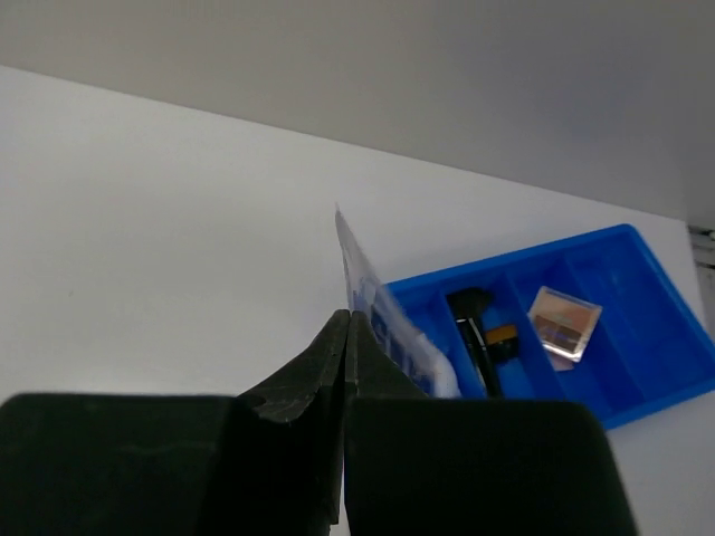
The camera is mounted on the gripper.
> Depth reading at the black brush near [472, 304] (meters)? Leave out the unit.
0.503
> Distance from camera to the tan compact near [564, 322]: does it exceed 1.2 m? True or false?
False
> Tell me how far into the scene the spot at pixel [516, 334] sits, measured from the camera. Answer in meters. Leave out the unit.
0.495
